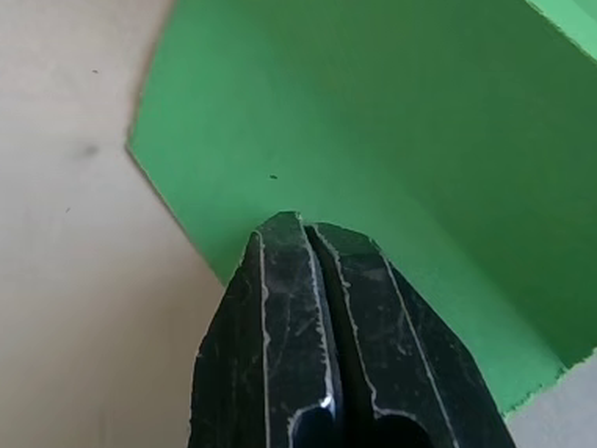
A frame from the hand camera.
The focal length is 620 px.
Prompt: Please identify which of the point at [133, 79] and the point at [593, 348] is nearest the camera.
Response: The point at [593, 348] is the nearer one.

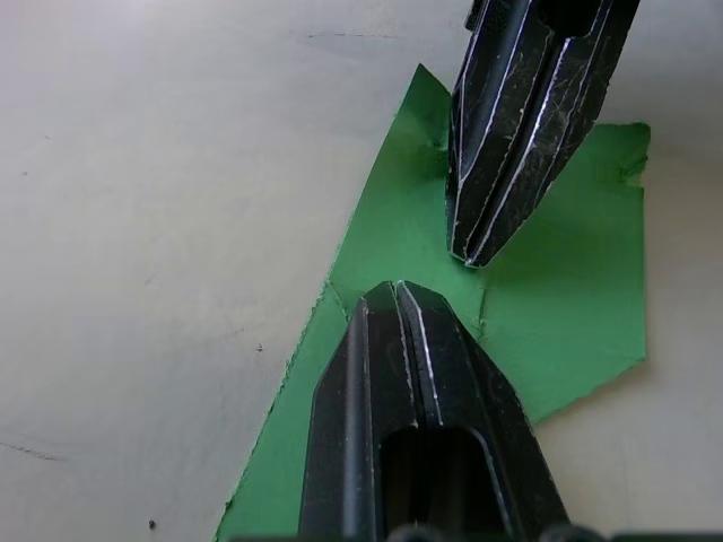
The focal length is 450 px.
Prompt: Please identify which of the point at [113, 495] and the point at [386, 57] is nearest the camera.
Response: The point at [113, 495] is the nearer one.

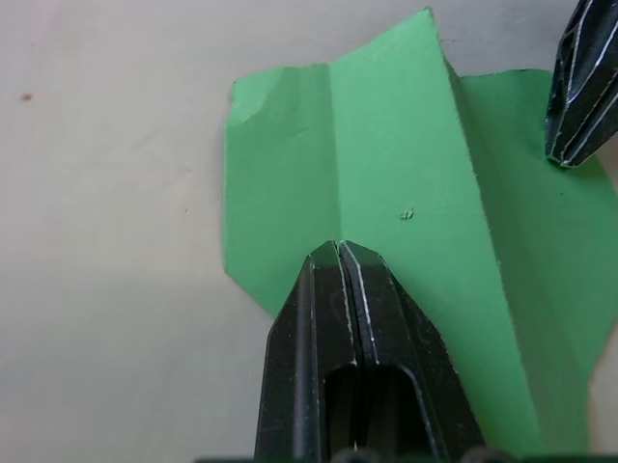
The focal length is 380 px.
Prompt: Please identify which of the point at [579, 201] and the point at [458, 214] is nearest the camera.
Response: The point at [458, 214] is the nearer one.

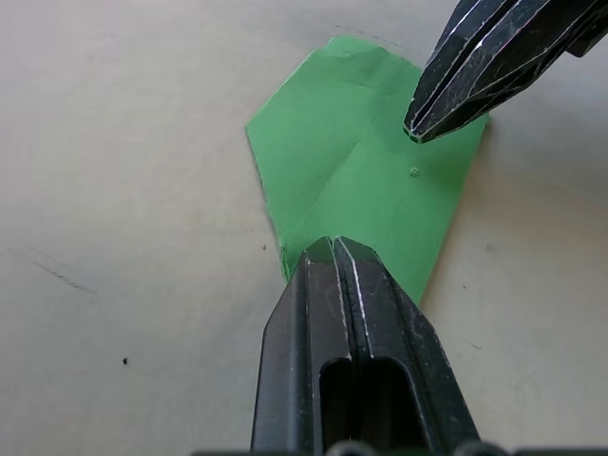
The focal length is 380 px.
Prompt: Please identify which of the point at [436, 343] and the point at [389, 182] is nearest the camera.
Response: The point at [436, 343] is the nearer one.

